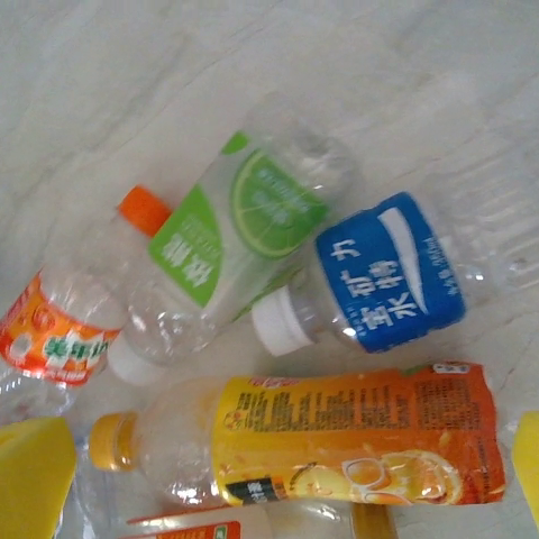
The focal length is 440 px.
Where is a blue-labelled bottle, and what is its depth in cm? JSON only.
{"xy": [391, 275], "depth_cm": 17.3}
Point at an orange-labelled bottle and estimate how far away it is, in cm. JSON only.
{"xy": [346, 444], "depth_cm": 18.6}
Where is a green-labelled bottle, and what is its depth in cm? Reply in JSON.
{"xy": [234, 230], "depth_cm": 19.5}
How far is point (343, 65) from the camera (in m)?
0.23
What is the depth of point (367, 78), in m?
0.23
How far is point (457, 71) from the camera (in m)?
0.22
